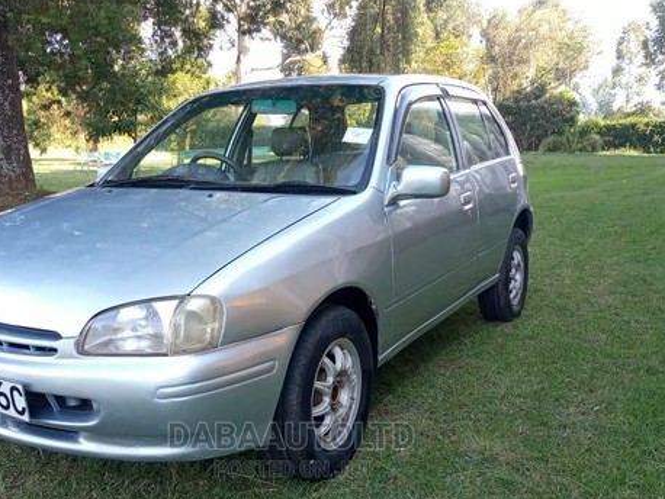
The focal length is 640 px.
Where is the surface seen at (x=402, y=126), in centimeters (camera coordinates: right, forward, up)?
(34, 312, 59)

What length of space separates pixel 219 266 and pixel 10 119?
8.00m

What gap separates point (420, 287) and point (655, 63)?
194 ft

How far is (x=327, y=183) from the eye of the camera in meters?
2.82

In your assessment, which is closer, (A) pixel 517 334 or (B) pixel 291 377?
(B) pixel 291 377

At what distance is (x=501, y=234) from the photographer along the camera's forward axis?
4073 mm

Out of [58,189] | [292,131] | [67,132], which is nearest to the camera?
[292,131]

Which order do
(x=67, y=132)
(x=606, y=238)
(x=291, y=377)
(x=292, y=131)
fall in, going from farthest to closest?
(x=67, y=132)
(x=606, y=238)
(x=292, y=131)
(x=291, y=377)

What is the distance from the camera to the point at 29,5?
269 inches

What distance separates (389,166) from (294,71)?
109ft

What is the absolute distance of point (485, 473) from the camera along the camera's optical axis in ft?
8.34

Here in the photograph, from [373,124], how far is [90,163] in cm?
2264

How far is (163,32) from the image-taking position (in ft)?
34.1

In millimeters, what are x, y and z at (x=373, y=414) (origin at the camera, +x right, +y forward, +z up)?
(196, 3036, -785)

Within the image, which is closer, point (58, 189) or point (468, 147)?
point (468, 147)

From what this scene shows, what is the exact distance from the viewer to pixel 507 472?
256cm

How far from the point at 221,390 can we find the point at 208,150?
5.88 feet

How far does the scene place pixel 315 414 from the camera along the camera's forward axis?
2.40 meters

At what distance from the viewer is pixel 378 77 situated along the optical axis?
3.40m

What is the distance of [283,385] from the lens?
7.17ft

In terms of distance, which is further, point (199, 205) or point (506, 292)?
point (506, 292)

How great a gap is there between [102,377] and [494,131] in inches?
133

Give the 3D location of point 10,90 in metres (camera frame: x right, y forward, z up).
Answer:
(-4.40, 8.61, 2.18)
